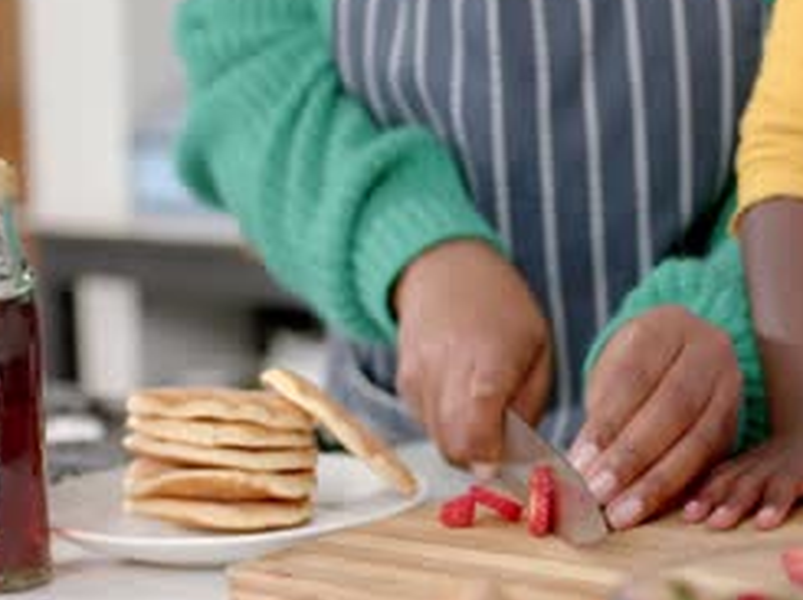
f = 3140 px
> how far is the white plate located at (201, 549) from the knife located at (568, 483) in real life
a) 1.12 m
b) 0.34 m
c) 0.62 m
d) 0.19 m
d
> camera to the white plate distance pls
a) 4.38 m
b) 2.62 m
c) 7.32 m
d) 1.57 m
d
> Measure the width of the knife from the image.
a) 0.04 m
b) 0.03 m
b
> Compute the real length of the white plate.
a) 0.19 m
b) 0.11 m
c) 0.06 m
a
